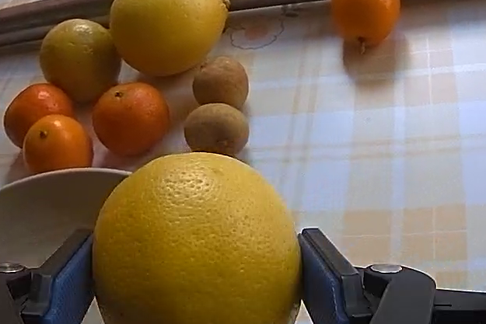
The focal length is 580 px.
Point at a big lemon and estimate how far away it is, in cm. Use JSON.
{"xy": [198, 266], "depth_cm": 10.8}
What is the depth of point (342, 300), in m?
0.097
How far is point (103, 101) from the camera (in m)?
0.287
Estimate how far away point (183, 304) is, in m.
0.106
